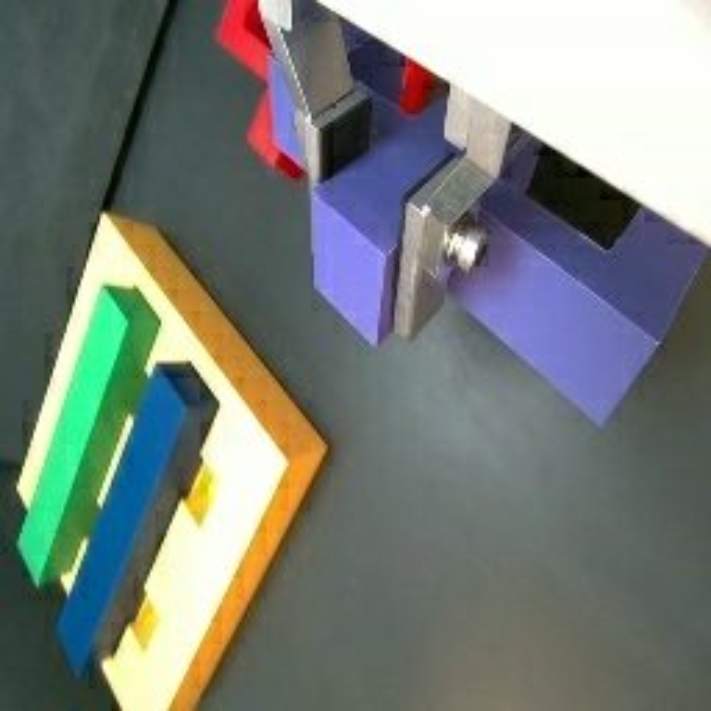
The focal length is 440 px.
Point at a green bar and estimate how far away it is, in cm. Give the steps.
Pixel: (106, 384)
Edge pixels: (57, 428), (113, 446)
Apparent size = √((113 - 57)² + (446 - 428)²) = 59 px
True size ≈ 4.4 cm
Distance from the camera = focal length × true size / apparent size = 440 × 4.4 / 59 = 32.8 cm
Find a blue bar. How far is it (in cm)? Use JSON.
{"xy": [159, 465], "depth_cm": 28.5}
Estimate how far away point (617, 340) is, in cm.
12.7
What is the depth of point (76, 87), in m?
0.387
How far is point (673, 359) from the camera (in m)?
0.224
